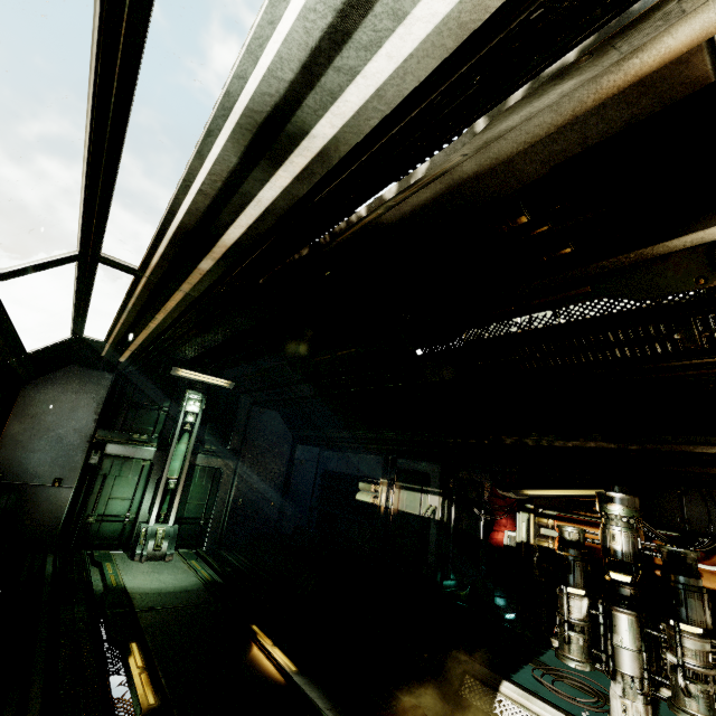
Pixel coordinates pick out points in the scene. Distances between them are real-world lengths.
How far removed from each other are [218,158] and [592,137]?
2.35m

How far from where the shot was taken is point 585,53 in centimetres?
152

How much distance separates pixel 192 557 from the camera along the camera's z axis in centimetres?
877

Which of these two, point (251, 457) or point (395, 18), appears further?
point (251, 457)

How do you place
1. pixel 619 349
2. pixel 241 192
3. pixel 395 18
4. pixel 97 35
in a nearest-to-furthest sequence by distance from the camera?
pixel 395 18 → pixel 97 35 → pixel 241 192 → pixel 619 349

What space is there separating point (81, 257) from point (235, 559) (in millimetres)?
8742

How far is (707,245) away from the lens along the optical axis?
2760 millimetres

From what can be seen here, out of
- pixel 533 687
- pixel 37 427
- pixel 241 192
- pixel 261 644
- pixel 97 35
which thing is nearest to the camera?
pixel 97 35

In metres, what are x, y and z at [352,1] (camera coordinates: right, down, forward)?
(-0.02, -1.12, 1.12)

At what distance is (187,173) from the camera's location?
6.37 ft

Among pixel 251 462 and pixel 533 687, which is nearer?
pixel 533 687

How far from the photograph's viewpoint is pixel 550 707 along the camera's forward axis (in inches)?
159

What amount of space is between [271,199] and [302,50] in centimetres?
84

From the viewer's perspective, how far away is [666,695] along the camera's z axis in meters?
4.61

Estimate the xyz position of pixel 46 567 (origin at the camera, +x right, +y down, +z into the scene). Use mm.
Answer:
(-6048, 4072, 6949)

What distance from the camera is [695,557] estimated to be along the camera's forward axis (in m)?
3.80

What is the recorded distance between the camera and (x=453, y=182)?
2.56 m

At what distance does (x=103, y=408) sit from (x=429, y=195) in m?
9.33

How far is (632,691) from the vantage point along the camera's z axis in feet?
12.4

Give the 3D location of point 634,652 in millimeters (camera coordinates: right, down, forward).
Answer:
(2999, 3192, 3877)

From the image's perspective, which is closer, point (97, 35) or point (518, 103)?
point (97, 35)

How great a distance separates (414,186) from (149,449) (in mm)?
9483

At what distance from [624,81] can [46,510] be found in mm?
11158
